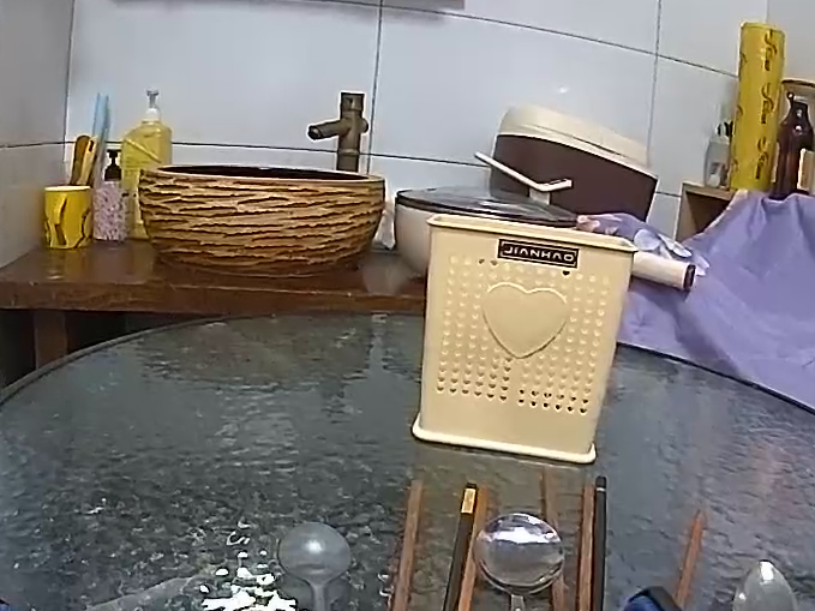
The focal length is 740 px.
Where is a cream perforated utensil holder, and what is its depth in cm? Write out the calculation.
Position in the image: (522, 306)
Edges: (424, 325), (613, 352)
Apparent size = √((613 − 424)² + (352 − 325)²) = 191 px
Real size ≈ 13.2 cm
Distance = focal length × real size / apparent size = 740 × 13.2 / 191 = 51.1 cm
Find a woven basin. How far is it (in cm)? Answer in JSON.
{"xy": [222, 219], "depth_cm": 98.3}
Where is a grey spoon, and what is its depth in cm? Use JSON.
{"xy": [762, 604], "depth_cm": 30.5}
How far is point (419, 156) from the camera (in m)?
1.389
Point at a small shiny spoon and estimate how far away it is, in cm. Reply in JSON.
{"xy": [316, 555], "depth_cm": 35.7}
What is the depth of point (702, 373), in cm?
75.6
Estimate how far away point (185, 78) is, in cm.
130.6
